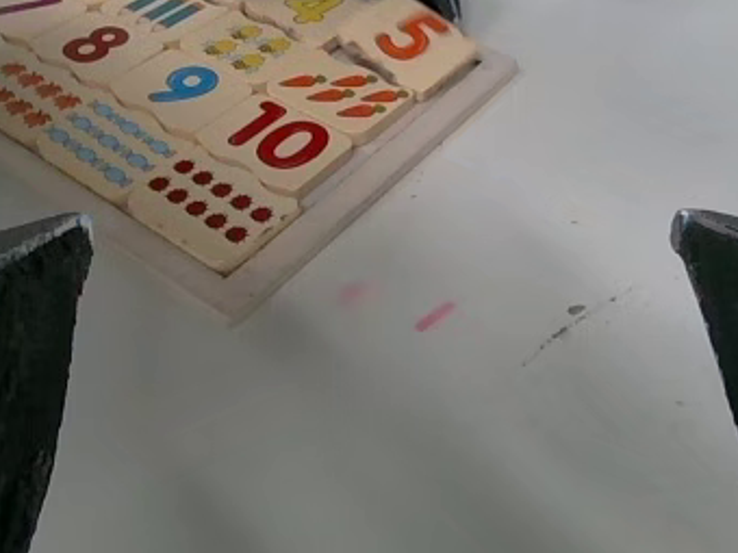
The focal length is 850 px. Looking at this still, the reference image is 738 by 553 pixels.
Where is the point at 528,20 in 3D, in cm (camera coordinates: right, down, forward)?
(5.2, -8.4, 27.4)

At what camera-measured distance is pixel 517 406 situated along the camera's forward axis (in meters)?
0.18

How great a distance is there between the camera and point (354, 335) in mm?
186

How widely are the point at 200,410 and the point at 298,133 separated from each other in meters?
0.09

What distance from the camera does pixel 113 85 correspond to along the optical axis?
0.24m

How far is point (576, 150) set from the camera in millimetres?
231

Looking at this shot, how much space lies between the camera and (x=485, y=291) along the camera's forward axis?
0.643 feet

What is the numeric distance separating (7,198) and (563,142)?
14.8cm

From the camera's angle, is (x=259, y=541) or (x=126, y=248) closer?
(x=259, y=541)

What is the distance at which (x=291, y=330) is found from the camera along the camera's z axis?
7.33 inches

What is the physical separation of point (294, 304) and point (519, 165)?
0.249 feet

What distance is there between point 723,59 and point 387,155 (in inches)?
4.60

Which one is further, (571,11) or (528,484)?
(571,11)

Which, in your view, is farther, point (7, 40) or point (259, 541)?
point (7, 40)

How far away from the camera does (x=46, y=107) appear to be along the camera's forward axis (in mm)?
228

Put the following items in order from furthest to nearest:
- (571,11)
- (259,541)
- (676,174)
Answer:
(571,11)
(676,174)
(259,541)

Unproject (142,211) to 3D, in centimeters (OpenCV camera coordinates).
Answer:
(-5.6, -1.6, 20.3)

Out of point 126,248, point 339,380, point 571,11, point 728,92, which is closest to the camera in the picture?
point 339,380

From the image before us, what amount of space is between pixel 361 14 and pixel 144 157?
90mm

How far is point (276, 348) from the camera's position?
18.3cm

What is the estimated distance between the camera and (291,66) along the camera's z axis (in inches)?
9.70

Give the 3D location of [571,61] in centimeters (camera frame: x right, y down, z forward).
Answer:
(6.2, -6.6, 25.9)

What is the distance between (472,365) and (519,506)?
3.2 centimetres
